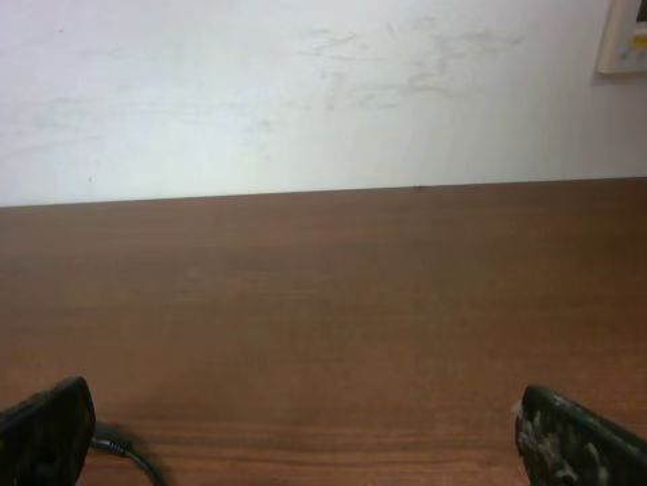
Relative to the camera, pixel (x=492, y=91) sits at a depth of 56.3 cm.
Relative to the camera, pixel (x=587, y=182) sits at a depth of 61.1 cm.
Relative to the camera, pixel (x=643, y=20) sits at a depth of 51.4 cm.
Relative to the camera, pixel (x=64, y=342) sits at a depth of 36.9 cm.
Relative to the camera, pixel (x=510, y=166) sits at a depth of 61.3 cm.
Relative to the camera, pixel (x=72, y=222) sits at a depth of 58.1 cm.
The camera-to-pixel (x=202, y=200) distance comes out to 61.9 cm.
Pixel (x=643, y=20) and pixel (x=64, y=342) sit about 70.2 cm from each other.
